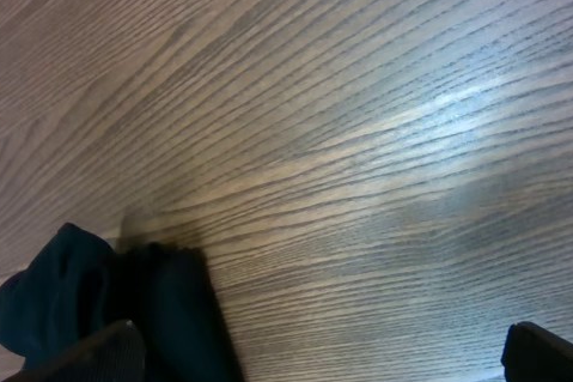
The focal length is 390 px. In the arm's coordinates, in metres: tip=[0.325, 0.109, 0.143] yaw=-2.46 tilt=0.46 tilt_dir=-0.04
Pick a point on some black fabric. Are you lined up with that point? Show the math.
Black fabric: pixel (85, 286)
Spot straight below the gripper: (410, 226)
Offset right in the picture ~ -0.199 m
Offset up in the picture ~ -0.046 m
Picture right, in the arm's axes = (cos(yaw), sin(yaw)) = (cos(-2.46), sin(-2.46)) = (-0.777, -0.630)
Picture up, in the arm's axes = (-sin(yaw), cos(yaw)) = (0.630, -0.777)
Move = offset right * picture right + offset up * picture up = -0.199 * (-0.777, -0.630) + (-0.046) * (0.630, -0.777) = (0.126, 0.161) m
Target = tip + move = (0.325, 0.109) + (0.126, 0.161) = (0.451, 0.270) m
Distance to move = sqrt(0.126**2 + 0.161**2) = 0.204 m
Lined up (within 0.02 m)? 0.204 >= 0.02, so no
